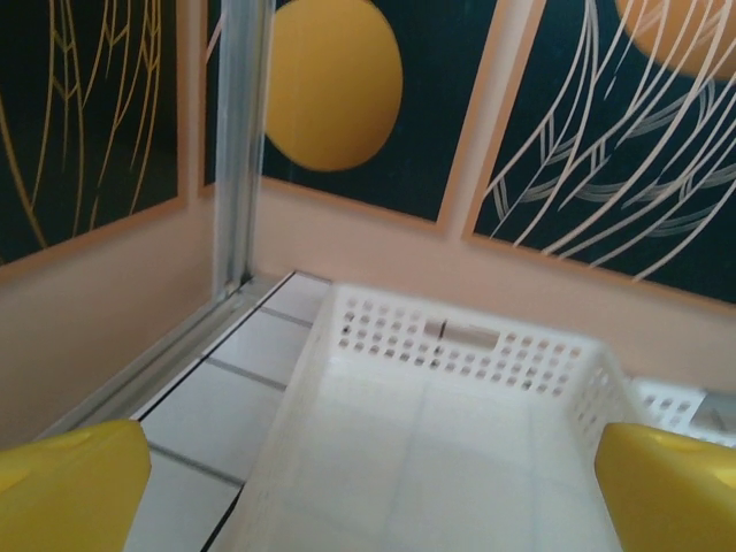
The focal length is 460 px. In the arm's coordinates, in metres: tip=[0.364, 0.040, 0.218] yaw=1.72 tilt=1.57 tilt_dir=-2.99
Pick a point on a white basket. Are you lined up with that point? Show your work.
White basket: pixel (459, 339)
Where the gripper would land if lowered vertically: below the image
Offset right in the image ≈ 0.113 m
Offset up in the image ≈ 0.284 m
Image right, in the arm's axes = (cos(yaw), sin(yaw)) = (cos(1.72), sin(1.72)) = (-0.149, 0.989)
Image up, in the arm's axes = (-sin(yaw), cos(yaw)) = (-0.989, -0.149)
Move = offset right · image right + offset up · image up = 0.113 · (-0.149, 0.989) + 0.284 · (-0.989, -0.149) = (-0.298, 0.069) m
Goal = tip + move = (0.364, 0.040) + (-0.298, 0.069) = (0.066, 0.109) m
Distance to move = √((-0.298)² + 0.069²) = 0.306 m
Lined up (within 0.02 m)? 0.306 ≥ 0.02, so no
